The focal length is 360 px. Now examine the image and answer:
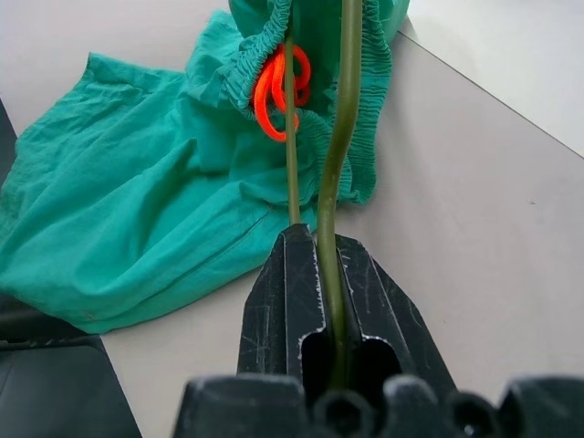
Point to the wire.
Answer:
[341, 138]

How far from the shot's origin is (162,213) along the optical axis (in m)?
0.242

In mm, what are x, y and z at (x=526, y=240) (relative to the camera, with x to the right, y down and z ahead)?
(171, 15, 257)

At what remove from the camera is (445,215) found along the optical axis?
26.8 centimetres

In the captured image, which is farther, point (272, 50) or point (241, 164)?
point (241, 164)

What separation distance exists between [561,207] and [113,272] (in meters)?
0.320

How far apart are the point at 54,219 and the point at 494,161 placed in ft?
1.121

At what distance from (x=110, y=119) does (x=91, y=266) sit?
15.7 centimetres

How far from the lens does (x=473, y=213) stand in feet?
0.883

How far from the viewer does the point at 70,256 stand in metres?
0.221

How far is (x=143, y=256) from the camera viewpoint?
19.8 cm

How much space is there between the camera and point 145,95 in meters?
0.327

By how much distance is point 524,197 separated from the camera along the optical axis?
10.96 inches

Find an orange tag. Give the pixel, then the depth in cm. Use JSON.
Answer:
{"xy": [278, 88], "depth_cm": 16.0}

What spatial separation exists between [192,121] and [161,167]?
46mm

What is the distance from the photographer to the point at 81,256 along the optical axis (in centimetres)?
21.2

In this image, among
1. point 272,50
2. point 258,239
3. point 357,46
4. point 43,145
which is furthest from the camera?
point 43,145

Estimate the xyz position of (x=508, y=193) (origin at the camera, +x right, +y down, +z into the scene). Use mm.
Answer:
(172, -20, 280)

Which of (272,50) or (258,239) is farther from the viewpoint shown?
(258,239)
